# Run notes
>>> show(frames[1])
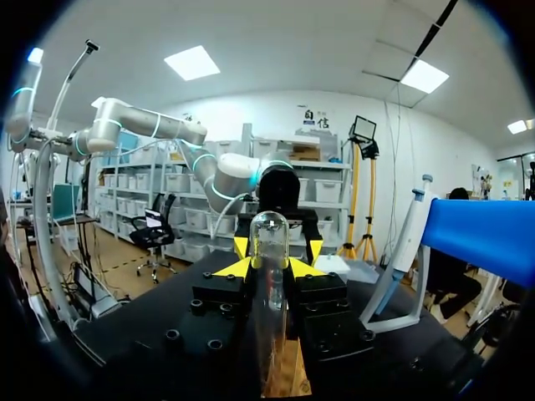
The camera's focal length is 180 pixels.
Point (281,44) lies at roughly 1.40 m from the camera.
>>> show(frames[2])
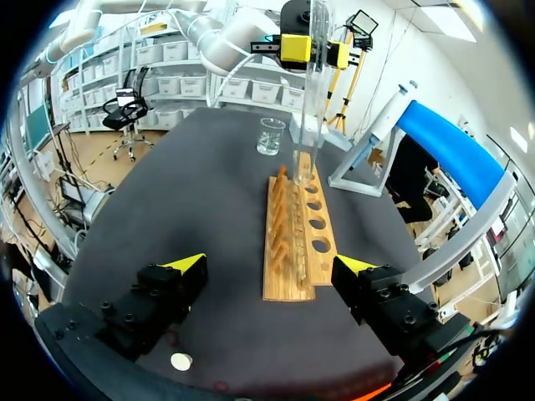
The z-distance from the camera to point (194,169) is 0.36 m.
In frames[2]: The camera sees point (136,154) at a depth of 1.52 m.
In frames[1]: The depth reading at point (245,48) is 1.48 m.
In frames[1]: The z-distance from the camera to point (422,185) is 2.01 m.
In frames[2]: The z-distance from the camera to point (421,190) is 1.13 m.
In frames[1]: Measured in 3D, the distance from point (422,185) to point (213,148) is 3.11 m.
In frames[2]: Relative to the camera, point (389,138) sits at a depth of 2.22 m.
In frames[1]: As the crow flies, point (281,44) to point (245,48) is 0.41 m.
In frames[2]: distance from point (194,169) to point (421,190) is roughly 1.69 m
